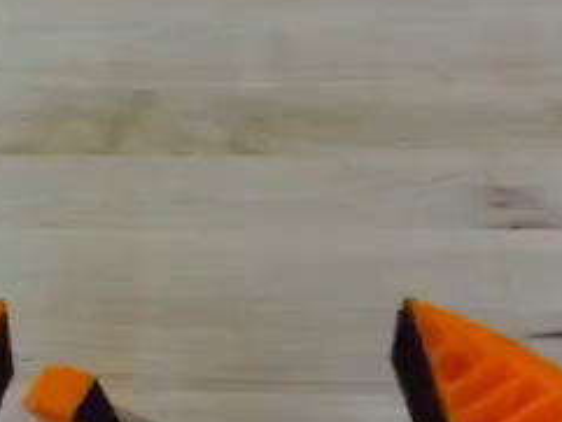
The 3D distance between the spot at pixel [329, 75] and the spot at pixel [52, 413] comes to 27.2 centimeters.
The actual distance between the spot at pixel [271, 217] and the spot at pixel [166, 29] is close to 14.6 centimeters.
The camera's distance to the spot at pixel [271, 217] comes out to 47.0 centimeters.
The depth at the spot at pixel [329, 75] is 51.6 centimeters.
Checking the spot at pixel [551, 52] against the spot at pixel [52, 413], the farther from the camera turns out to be the spot at pixel [551, 52].
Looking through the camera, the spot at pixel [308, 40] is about 52.8 centimeters away.
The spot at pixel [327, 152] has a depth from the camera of 49.1 centimeters.
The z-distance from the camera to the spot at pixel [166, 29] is 53.1 centimeters.
